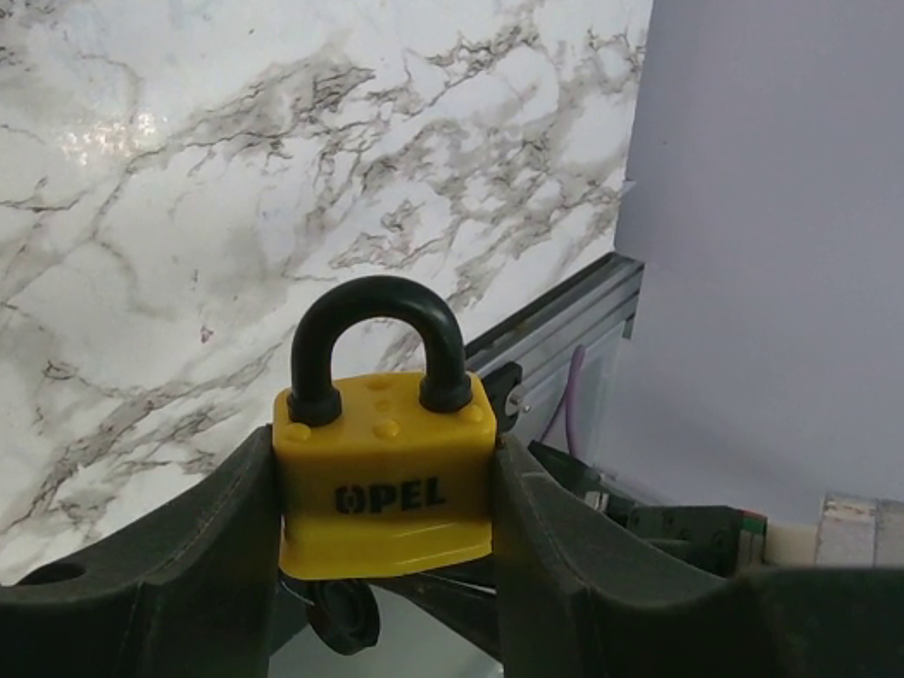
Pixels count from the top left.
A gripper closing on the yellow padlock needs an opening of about 43mm.
